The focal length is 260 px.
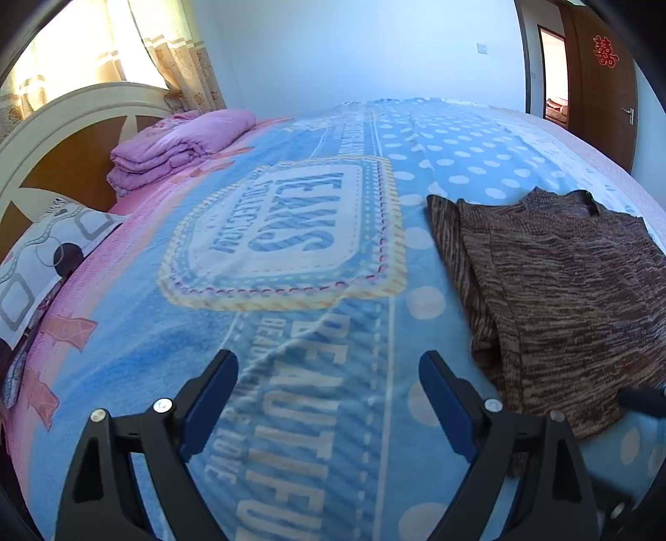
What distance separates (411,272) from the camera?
19.7cm

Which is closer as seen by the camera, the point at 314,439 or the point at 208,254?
the point at 314,439

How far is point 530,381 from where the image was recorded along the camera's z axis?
0.359ft

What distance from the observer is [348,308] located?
0.603 feet

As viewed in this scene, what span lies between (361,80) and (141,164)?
1.73 m

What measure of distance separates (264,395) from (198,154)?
2.556 feet

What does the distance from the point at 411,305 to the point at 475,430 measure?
121 millimetres

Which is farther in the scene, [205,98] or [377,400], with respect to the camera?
[205,98]

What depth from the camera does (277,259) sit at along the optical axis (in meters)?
0.24

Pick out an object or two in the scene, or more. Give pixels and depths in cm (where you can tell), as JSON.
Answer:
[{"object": "brown knitted sweater", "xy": [562, 300]}, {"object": "headboard", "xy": [63, 125]}, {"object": "blue dotted blanket", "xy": [316, 325], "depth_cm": 17.9}, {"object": "folded pink quilt", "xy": [179, 146], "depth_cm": 62.6}, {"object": "patterned pillow", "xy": [42, 258]}, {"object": "brown door", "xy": [600, 75]}]

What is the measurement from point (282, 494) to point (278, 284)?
0.537 feet

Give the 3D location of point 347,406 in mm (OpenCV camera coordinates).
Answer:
(13, 71, 135)

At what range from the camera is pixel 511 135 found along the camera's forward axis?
43.6cm

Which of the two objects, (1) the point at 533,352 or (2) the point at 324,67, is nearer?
(1) the point at 533,352

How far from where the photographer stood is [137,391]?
0.15m

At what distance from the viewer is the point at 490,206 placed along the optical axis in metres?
0.25

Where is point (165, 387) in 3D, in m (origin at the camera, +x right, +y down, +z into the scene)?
(-0.124, 0.080, 0.157)

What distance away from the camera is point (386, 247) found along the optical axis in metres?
0.22
